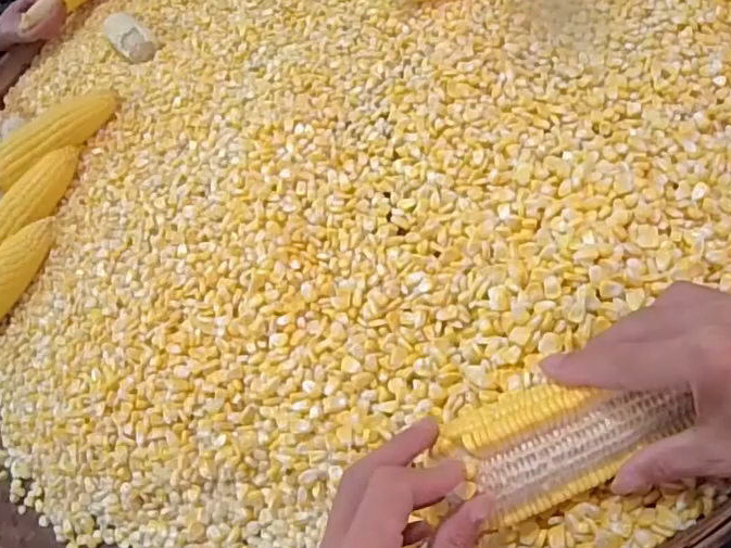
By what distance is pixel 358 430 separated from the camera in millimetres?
420

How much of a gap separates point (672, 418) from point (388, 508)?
0.500ft

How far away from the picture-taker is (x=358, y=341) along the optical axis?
0.460 meters

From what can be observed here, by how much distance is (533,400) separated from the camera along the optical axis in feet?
1.074

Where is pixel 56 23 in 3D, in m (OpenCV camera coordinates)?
(-0.487, -0.394, 0.911)

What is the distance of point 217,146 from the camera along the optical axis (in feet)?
2.052

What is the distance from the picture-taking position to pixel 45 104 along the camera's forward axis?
2.820 ft

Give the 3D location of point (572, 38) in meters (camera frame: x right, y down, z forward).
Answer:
(0.179, -0.213, 0.548)

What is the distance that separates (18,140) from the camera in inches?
27.42

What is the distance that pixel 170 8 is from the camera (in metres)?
0.837

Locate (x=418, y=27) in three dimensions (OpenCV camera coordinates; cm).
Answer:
(4.7, -23.7, 60.7)

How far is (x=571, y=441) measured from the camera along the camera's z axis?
31.9 cm

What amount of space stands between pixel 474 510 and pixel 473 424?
44mm

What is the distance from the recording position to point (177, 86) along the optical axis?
0.708 metres
